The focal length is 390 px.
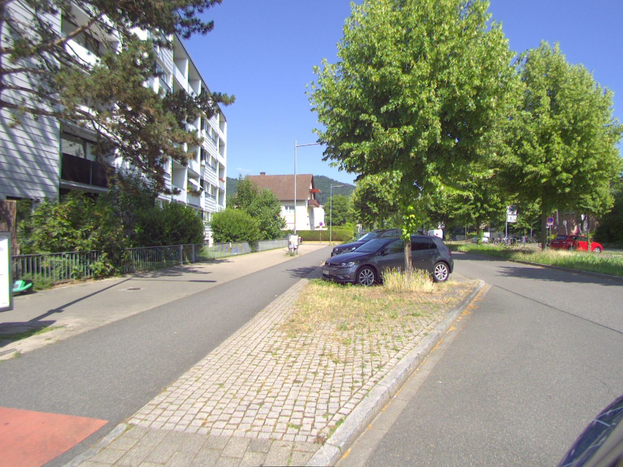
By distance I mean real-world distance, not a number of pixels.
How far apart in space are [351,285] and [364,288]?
63 centimetres

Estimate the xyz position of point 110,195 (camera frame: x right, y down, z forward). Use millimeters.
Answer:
(-10735, -1944, 20164)

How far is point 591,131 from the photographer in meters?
16.7

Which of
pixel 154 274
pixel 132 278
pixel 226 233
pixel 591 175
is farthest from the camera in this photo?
pixel 226 233

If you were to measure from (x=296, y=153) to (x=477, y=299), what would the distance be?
61.9 ft

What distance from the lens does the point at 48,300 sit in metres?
7.17

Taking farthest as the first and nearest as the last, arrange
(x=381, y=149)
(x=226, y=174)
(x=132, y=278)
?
(x=226, y=174)
(x=132, y=278)
(x=381, y=149)

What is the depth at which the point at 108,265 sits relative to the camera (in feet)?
35.7

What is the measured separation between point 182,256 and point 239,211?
1314 cm

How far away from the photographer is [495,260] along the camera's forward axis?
20.1m

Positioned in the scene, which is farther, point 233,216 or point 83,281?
point 233,216

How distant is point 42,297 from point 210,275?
17.2 feet

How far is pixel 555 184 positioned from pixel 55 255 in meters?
22.2

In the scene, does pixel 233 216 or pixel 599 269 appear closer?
pixel 599 269

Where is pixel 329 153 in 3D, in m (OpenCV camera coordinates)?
(0.48, -2.06, 10.32)

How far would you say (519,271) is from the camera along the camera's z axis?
14.6 meters

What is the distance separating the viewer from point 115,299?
7569mm

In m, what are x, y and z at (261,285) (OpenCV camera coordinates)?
(-1.33, 1.35, 10.32)

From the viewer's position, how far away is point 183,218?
54.9 ft

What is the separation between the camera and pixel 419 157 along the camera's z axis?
8365mm

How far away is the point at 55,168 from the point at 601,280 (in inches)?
796

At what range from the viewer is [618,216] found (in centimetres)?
3766
